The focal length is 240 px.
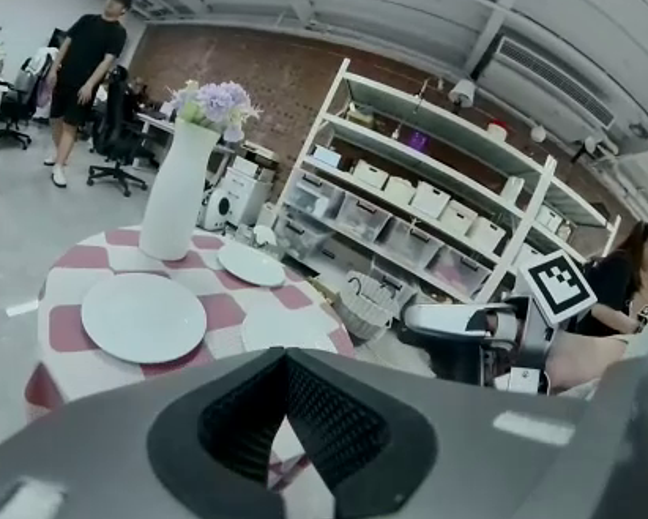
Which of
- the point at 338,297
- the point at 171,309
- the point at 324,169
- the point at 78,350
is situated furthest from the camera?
the point at 324,169

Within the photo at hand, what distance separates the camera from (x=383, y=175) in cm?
192.5

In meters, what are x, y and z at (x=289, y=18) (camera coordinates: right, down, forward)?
(-0.314, -3.121, 2.191)

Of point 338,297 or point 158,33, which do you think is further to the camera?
point 158,33

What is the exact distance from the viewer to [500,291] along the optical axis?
1.94 meters

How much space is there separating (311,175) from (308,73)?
171.5 cm

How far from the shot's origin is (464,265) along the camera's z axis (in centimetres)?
194.9

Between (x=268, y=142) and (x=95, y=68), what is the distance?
6.613ft

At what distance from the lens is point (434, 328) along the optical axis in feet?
0.72

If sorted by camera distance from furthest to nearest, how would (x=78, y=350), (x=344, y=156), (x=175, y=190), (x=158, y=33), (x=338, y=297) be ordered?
1. (x=158, y=33)
2. (x=344, y=156)
3. (x=338, y=297)
4. (x=175, y=190)
5. (x=78, y=350)

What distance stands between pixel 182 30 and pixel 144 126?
84.23 inches

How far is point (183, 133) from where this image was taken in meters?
0.29

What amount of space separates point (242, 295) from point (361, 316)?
3.850 feet

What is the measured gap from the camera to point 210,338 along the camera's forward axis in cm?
27.7

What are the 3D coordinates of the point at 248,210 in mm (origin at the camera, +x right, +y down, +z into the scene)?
(-791, -515, 2382)

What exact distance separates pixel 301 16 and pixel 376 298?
329.1cm

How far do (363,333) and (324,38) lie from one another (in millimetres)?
3226

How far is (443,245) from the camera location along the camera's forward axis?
196.1 centimetres

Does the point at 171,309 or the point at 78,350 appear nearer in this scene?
the point at 78,350

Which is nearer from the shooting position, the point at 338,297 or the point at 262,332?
the point at 262,332

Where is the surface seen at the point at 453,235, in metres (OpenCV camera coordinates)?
(1.062, -0.177, 1.884)

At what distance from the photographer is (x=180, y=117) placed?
273mm

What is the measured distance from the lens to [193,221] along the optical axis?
0.36 m
